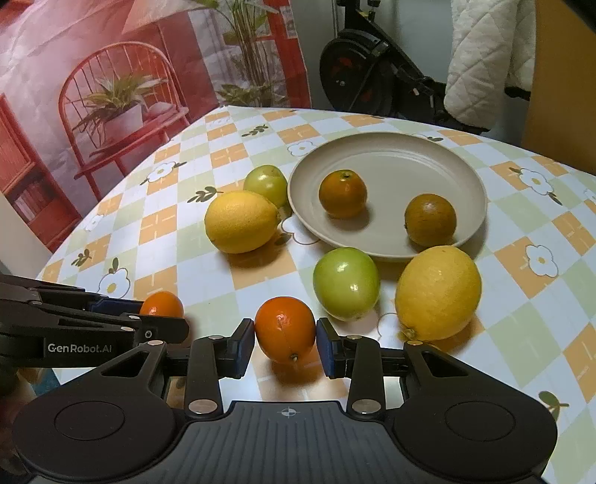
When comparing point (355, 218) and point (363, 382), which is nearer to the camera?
point (363, 382)

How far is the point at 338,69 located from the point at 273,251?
124.7 centimetres

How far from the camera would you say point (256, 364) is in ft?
0.624

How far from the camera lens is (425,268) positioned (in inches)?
5.98

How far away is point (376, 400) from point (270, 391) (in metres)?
0.132

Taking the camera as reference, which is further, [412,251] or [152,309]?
[412,251]

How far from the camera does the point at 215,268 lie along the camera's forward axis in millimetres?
258

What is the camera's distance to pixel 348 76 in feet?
3.475

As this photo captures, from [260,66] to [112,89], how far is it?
1.787 ft

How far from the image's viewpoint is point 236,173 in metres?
0.357

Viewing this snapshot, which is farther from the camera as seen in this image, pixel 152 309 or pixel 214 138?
pixel 214 138

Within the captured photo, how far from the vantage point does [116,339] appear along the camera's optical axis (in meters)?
0.115

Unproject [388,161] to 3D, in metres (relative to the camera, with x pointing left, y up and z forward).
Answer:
(-0.119, 0.116, 0.295)

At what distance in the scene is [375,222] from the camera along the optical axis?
245 millimetres

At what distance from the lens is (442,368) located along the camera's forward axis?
2.92 inches

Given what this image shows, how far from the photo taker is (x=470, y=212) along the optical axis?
21.5 cm

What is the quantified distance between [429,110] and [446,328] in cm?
102.1

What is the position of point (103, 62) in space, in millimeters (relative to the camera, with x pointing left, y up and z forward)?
(570, 617, 557)

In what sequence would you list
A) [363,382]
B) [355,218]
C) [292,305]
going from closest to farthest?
[363,382] → [292,305] → [355,218]

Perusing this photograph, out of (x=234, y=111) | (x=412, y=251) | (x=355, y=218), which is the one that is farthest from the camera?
(x=234, y=111)

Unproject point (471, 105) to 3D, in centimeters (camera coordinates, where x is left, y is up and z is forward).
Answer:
(-48.4, 40.4, 52.1)

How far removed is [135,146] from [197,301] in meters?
0.845

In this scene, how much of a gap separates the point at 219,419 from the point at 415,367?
57 millimetres
